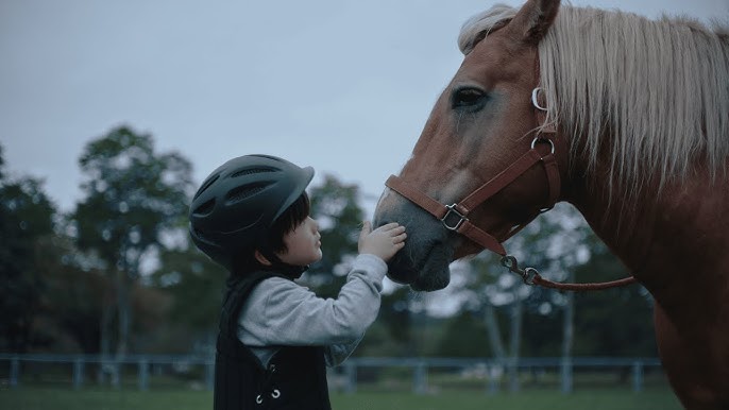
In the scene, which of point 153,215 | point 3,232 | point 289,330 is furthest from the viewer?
point 153,215

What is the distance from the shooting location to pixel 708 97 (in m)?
2.21

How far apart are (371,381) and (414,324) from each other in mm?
26014

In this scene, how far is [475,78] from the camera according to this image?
2.32 meters

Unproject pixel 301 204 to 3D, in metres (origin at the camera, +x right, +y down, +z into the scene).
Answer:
(-0.23, 0.00, 2.26)

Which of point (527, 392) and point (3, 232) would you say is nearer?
point (3, 232)

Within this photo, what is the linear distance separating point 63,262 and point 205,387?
6.89 meters

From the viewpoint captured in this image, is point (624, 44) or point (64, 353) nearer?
point (624, 44)

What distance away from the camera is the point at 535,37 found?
2.34 meters

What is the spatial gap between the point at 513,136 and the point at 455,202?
0.32 m

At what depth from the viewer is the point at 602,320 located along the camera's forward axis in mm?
38750

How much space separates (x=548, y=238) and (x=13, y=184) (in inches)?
1223

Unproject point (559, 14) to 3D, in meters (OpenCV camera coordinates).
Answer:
(0.74, -0.73, 2.40)

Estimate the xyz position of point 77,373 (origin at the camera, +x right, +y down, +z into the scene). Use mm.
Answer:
(-8467, 4961, 18578)

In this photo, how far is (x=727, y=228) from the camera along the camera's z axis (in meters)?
2.10

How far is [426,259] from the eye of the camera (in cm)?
224

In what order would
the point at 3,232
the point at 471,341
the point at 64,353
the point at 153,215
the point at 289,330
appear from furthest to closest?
the point at 471,341
the point at 153,215
the point at 64,353
the point at 3,232
the point at 289,330

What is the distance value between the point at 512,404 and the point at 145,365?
11.6 meters

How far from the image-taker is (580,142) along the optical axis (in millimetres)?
2295

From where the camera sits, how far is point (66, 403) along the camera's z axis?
1178 centimetres

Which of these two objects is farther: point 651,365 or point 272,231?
point 651,365

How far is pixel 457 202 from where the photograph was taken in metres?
2.25

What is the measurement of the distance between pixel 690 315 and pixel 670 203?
15.4 inches
